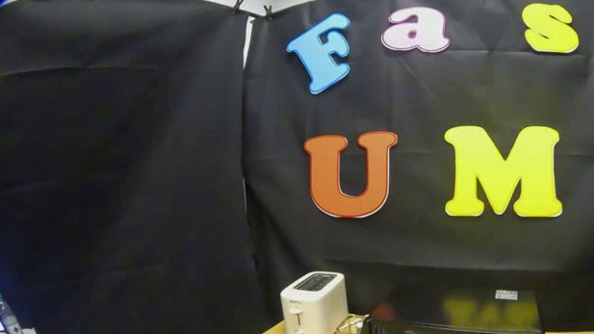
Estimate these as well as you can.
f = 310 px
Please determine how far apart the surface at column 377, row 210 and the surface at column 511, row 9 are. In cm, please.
roughly 84.4 cm
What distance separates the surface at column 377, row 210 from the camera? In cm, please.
Roughly 83.5 cm from the viewpoint.
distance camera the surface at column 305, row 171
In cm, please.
Maybe 98.7 cm.
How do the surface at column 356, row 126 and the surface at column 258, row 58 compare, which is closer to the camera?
The surface at column 356, row 126 is closer.
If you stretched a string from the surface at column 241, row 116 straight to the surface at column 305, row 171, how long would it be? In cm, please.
That's roughly 33.6 cm.
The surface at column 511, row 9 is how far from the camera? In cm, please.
Approximately 66.6 cm.
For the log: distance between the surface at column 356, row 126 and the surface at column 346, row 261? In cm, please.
Straight line: 46.1 cm.
